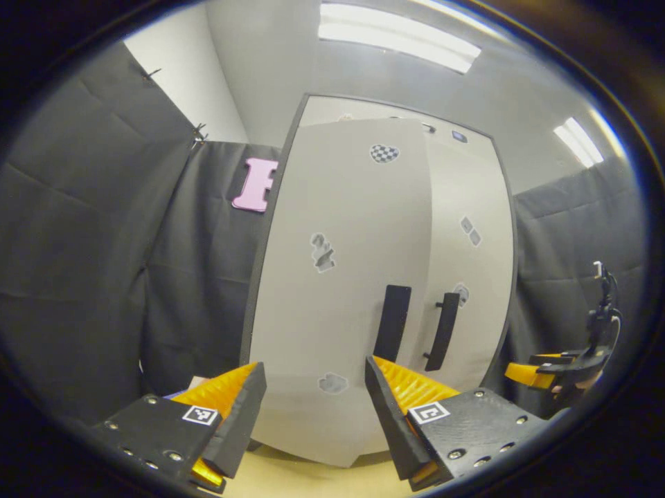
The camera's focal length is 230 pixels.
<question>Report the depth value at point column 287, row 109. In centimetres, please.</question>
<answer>206.9 cm</answer>
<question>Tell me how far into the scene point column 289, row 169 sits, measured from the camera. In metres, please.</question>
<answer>0.418 m</answer>
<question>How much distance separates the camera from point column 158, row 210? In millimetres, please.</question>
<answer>862 mm</answer>
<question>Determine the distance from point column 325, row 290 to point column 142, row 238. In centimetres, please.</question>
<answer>99.8 cm</answer>
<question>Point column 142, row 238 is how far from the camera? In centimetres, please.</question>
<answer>76.7 cm</answer>
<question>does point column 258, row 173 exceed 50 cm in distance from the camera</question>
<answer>Yes</answer>
